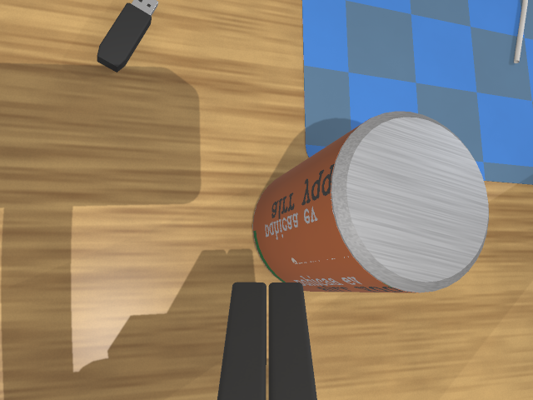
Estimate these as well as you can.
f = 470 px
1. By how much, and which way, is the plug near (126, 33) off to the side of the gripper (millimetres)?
I'd say 80 millimetres to the left.
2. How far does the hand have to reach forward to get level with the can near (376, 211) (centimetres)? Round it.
Approximately 2 centimetres.
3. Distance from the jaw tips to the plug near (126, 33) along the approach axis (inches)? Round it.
5 inches in the pointing direction.
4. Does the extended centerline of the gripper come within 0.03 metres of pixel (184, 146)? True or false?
False
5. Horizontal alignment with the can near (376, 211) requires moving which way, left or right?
The can near (376, 211)? right.
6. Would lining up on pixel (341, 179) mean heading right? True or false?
True
